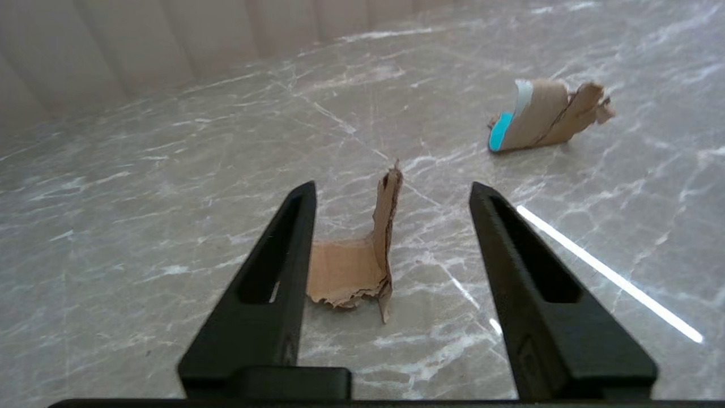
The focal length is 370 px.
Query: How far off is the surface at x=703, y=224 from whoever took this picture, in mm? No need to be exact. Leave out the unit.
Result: 215
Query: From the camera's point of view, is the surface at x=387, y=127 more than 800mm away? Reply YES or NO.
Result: NO
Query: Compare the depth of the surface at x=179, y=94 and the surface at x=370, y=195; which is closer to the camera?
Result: surface at x=370, y=195
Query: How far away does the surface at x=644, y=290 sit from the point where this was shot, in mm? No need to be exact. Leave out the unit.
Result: 186
